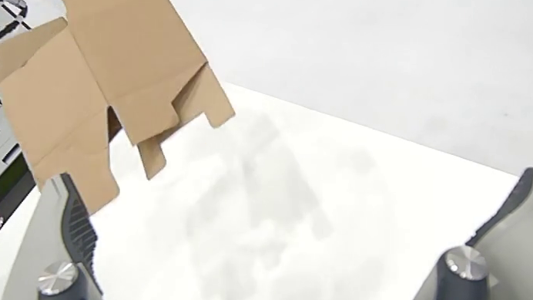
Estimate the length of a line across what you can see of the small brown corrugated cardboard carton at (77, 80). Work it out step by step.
Physical size ≈ 15.5 cm
Endpoints: (11, 124), (178, 15)
Size in the image = √((178 - 11)² + (124 - 15)²) = 199 px
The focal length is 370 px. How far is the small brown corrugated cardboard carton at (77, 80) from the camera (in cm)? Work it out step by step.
Distance = focal length · physical size / size in the image = 370 · 15.5 / 199 = 28.8 cm
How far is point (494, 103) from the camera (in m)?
1.01
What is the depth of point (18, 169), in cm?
112.9
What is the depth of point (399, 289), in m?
0.28
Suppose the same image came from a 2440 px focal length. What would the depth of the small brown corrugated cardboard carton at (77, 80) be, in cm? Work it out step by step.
Distance = focal length · physical size / size in the image = 2440 · 15.5 / 199 = 190.1 cm
